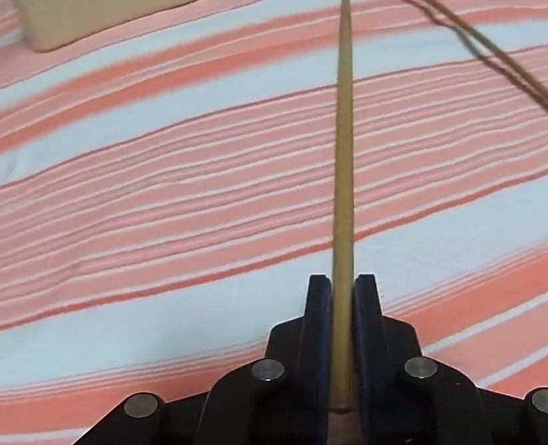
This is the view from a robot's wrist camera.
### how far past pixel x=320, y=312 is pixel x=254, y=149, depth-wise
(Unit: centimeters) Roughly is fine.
7 cm.

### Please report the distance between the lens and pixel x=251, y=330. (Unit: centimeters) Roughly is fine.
That's 13 cm.

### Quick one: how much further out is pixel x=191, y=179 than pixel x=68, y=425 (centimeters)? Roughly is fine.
I'd say 5 cm.

